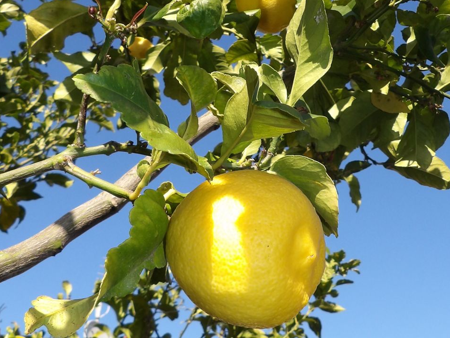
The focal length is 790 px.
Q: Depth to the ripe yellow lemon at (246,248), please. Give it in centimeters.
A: Around 39.9 centimeters.
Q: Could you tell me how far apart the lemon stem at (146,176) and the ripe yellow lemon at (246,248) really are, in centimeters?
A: Around 6.5 centimeters.
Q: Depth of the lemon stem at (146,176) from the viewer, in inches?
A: Around 16.3 inches.
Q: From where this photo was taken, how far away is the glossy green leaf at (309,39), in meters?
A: Around 0.412 meters.
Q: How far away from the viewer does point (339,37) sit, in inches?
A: Around 23.2 inches.
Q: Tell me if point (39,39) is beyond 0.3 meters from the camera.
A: Yes.
